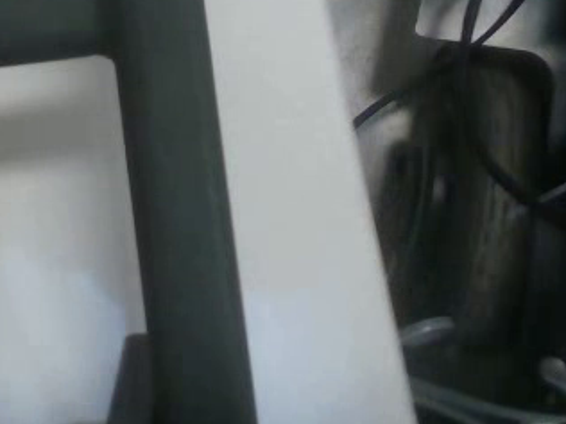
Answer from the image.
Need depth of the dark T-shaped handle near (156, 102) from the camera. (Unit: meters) 0.145 meters
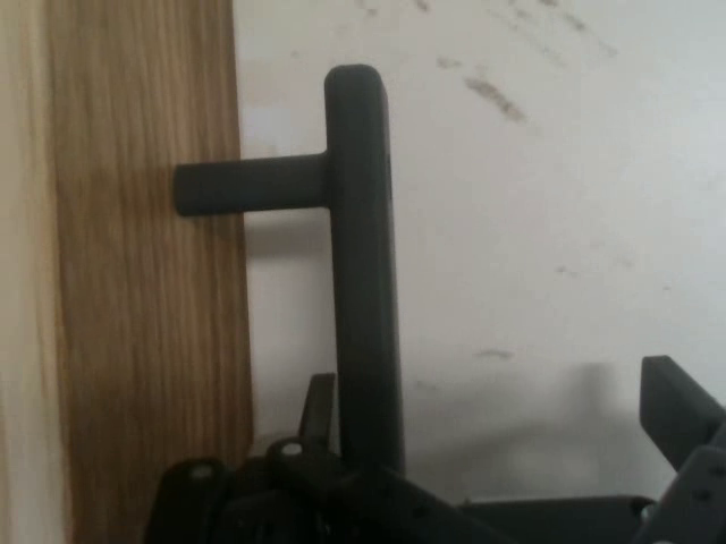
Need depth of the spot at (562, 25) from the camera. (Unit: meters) 0.225 meters
